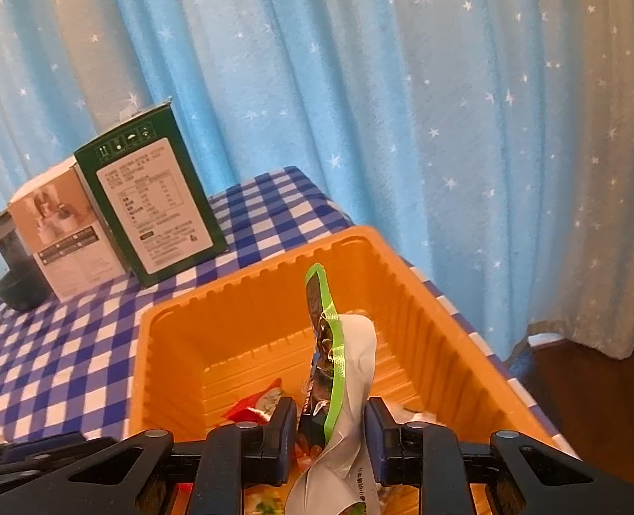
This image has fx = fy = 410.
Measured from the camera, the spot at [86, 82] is 24.1 in away.
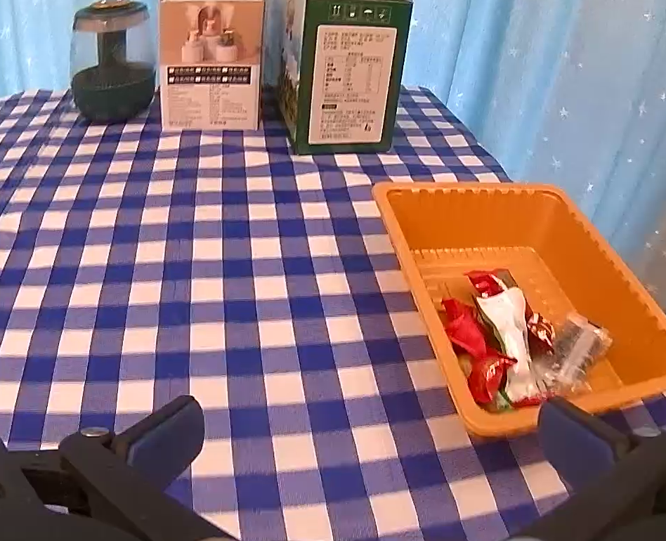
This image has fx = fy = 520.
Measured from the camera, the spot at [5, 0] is 32.7 in away.
